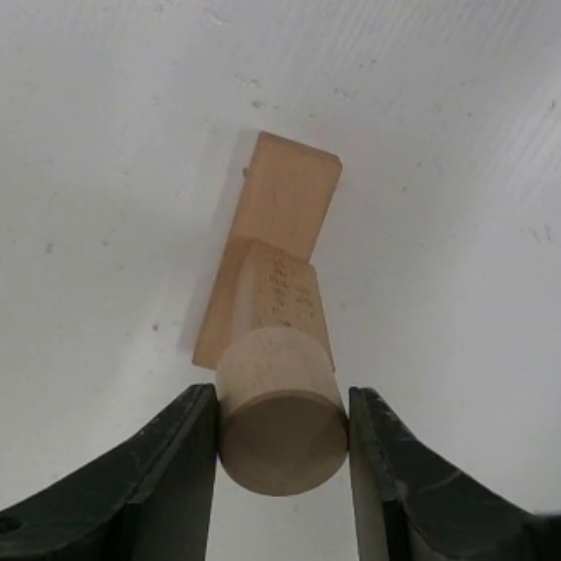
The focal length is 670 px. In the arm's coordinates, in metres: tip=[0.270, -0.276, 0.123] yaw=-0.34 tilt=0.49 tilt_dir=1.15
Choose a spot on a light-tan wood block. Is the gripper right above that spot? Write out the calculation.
Light-tan wood block: at (292, 178)
Spot straight below the gripper: (280, 400)
Error right in the image ~ 0.005 m
Error up in the image ~ 0.033 m
Image right, in the arm's axes = (cos(yaw), sin(yaw)) = (cos(-0.34), sin(-0.34)) = (0.943, -0.333)
Image up, in the arm's axes = (-sin(yaw), cos(yaw)) = (0.333, 0.943)
Move = error right * image right + error up * image up = 0.005 * (0.943, -0.333) + 0.033 * (0.333, 0.943) = (0.016, 0.029) m
Goal = tip + move = (0.270, -0.276) + (0.016, 0.029) = (0.286, -0.247) m
Distance to move = sqrt(0.016**2 + 0.029**2) = 0.033 m
Lined up (within 0.02 m)? 0.033 >= 0.02, so no
